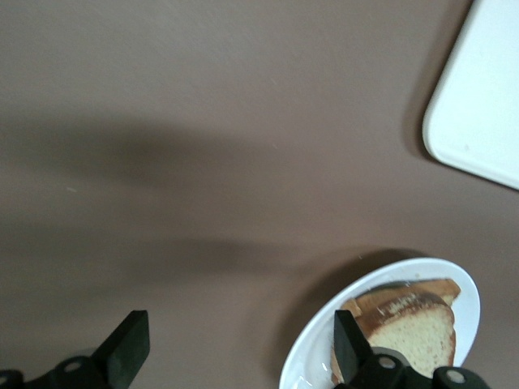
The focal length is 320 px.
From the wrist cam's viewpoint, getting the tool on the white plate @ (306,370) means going down.
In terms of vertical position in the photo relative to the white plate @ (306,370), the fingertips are further up.
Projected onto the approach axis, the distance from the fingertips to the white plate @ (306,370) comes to 13cm.
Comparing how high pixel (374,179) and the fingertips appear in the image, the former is higher.
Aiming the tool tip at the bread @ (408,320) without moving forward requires 13cm to the right and 4cm down.
